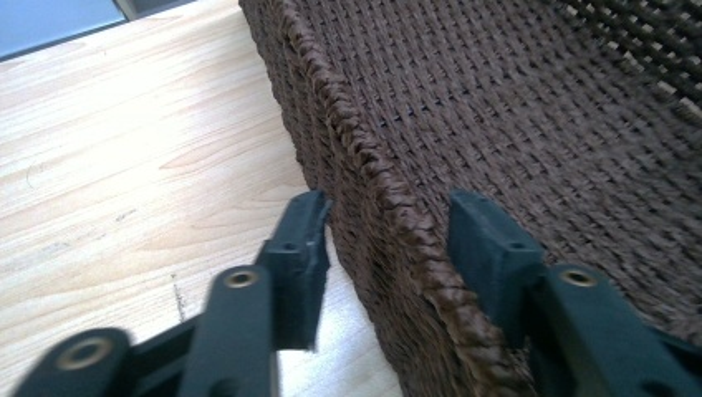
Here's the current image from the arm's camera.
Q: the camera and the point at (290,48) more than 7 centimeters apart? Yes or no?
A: Yes.
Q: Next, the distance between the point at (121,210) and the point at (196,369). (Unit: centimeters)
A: 22.1 centimeters.
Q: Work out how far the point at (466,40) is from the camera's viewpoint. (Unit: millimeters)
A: 284 millimeters.
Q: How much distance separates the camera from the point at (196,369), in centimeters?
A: 5.1 centimeters.
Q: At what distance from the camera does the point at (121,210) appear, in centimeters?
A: 23.1 centimeters.
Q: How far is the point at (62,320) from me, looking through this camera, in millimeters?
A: 198 millimeters.
